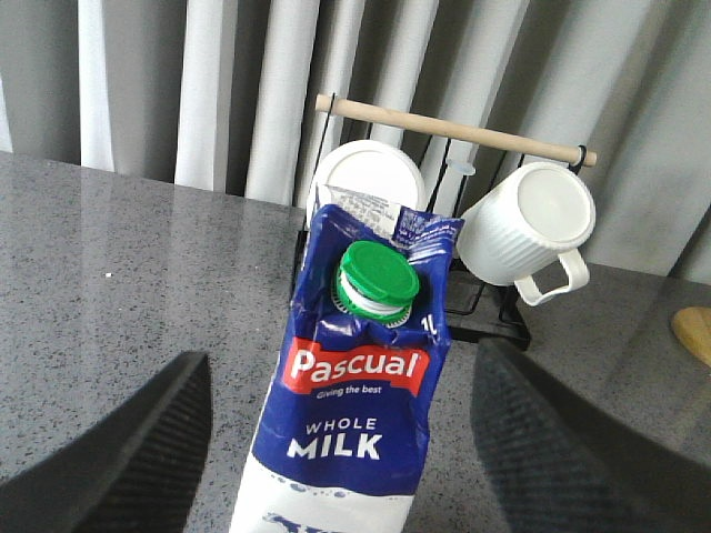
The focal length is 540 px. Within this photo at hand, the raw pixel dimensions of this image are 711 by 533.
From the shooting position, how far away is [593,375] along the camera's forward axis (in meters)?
0.501

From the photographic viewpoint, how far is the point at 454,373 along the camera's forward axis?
18.02 inches

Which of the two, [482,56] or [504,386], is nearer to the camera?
[504,386]

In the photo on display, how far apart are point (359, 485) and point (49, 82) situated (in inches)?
23.32

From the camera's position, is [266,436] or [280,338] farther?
[280,338]

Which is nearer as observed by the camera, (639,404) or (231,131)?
(639,404)

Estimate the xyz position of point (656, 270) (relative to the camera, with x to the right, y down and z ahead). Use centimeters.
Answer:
(39.0, 3.7, 71.4)

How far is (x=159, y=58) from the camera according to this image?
602mm

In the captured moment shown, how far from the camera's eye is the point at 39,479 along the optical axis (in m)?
0.071

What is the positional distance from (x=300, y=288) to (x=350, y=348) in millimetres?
27

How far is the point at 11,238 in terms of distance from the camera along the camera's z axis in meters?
0.487

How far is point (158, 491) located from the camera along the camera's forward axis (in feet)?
0.280

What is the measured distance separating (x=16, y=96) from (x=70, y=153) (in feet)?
0.292

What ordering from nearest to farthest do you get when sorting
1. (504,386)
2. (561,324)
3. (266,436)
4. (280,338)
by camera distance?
(504,386), (266,436), (280,338), (561,324)

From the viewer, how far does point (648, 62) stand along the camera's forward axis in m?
0.628

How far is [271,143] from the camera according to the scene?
619 mm

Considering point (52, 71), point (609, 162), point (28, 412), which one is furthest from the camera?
point (609, 162)

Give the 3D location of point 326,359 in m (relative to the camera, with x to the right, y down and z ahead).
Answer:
(-0.010, 0.040, 0.187)

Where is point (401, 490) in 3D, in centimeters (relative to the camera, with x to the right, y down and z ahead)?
(1.8, 9.7, 21.5)

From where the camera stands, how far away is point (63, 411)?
0.345 metres

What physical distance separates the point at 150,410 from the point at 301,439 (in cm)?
12.0

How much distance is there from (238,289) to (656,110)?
1.675 ft

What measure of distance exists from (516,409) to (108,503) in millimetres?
63
